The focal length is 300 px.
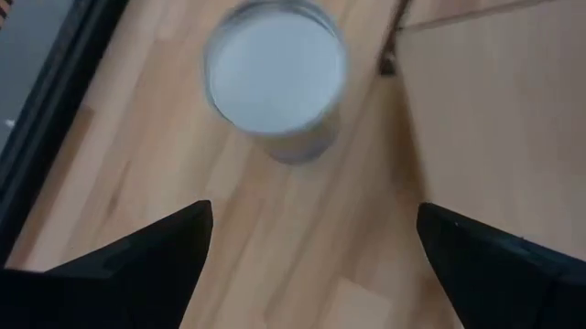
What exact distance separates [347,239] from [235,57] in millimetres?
146

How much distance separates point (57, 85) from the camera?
240mm

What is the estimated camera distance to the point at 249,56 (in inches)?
5.27

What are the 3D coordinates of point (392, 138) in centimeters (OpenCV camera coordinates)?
(7.2, -2.1, 22.0)

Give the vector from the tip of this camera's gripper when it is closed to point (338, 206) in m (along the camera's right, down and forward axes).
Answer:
(0.022, 0.010, 0.109)

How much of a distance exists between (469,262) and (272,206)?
0.513 feet

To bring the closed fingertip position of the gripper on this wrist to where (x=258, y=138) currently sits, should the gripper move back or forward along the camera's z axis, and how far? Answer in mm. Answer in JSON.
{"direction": "forward", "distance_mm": 30}

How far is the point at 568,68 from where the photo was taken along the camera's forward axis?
0.165 m

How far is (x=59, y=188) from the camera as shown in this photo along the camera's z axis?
0.244 meters

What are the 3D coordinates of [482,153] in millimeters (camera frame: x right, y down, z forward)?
(106, -8, 166)

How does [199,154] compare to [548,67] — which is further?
[199,154]

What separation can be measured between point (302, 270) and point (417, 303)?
0.083m

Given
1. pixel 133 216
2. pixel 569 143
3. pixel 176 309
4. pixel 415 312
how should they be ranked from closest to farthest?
1. pixel 176 309
2. pixel 569 143
3. pixel 415 312
4. pixel 133 216

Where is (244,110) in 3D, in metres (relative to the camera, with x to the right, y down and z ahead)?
(-0.023, -0.025, 0.132)

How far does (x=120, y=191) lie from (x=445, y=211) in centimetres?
23.8

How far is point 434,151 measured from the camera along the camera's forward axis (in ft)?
0.557

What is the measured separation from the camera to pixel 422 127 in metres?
0.172

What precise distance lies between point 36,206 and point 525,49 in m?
0.370

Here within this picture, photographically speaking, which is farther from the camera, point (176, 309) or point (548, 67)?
point (548, 67)

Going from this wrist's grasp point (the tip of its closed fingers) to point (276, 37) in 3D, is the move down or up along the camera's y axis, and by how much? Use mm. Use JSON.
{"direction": "up", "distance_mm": 77}

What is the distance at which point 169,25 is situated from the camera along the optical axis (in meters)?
0.250

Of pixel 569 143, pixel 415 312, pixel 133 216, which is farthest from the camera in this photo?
pixel 133 216

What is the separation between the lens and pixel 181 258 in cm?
8.2

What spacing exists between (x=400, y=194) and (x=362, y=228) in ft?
0.122

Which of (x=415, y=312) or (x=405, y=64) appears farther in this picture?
(x=415, y=312)

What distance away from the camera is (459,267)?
86mm

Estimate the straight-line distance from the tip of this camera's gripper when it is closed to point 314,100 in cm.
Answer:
5.2
